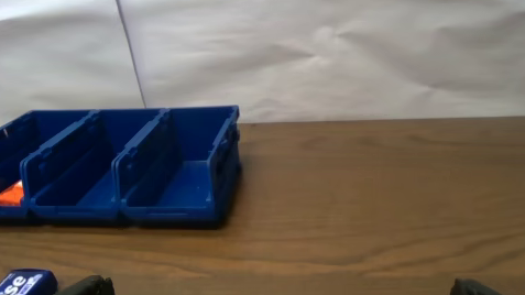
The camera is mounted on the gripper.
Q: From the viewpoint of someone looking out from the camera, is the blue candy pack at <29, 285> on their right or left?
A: left
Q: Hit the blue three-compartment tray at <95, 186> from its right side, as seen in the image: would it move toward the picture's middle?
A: no
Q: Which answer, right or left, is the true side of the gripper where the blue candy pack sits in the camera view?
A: left
